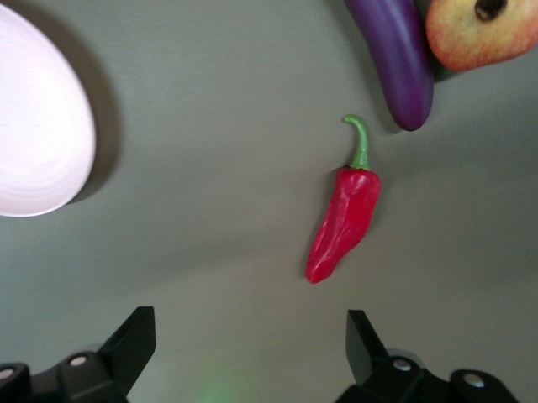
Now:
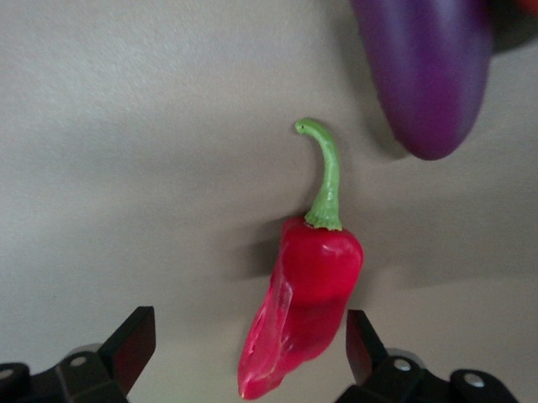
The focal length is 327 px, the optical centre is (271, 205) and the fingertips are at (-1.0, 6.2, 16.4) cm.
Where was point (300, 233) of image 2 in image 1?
[348, 172]
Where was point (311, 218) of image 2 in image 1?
[354, 164]
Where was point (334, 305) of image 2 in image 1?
[369, 204]
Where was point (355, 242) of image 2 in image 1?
[376, 176]
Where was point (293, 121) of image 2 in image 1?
[342, 116]
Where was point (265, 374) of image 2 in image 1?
[329, 255]
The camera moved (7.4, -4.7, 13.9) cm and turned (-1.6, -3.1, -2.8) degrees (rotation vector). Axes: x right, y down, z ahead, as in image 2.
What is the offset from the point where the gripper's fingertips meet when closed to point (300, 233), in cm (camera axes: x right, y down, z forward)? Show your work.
Same point in image 1: (348, 172)
Lens distortion: small
Without the rotation = (348, 172) rotated by (1.6, 3.1, 2.8) degrees = (369, 167)
Disparity in x = 369 - 300 = 69 px
Pixels from centre = 369 - 271 = 98 px
Depth = (focal length · move right - pixels from centre · move ahead) / disparity = (327 · 7.4 - 98 · 13.9) / 69 = (2419.8 - 1362.2) / 69 = 1057.6 / 69 = 15.3 cm
Right of the camera = (x - centre x) · depth / focal length = (300 - 271) · 15.3 / 327 = 1.4 cm
Down from the camera = (y - centre y) · depth / focal length = (233 - 205) · 15.3 / 327 = 1.3 cm
From the fingertips = (right, down, depth) - fingertips = (1.4, 1.3, 15.3) - (-1.0, 6.2, 16.4) = (2.4, -4.9, -1.1) cm
Between the fingers? no
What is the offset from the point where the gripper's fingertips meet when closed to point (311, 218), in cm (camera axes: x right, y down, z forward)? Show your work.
Same point in image 1: (354, 164)
Lens distortion: small
Without the rotation = (354, 164) rotated by (1.6, 3.1, 2.8) degrees = (376, 159)
Disparity in x = 376 - 311 = 65 px
Pixels from centre = 376 - 271 = 105 px
Depth = (focal length · move right - pixels from centre · move ahead) / disparity = (327 · 7.4 - 105 · 13.9) / 65 = (2419.8 - 1459.5) / 65 = 960.3 / 65 = 14.8 cm
Right of the camera = (x - centre x) · depth / focal length = (311 - 271) · 14.8 / 327 = 1.8 cm
Down from the camera = (y - centre y) · depth / focal length = (218 - 205) · 14.8 / 327 = 0.6 cm
From the fingertips = (right, down, depth) - fingertips = (1.8, 0.6, 14.8) - (-1.0, 6.2, 16.4) = (2.8, -5.6, -1.6) cm
Between the fingers? no
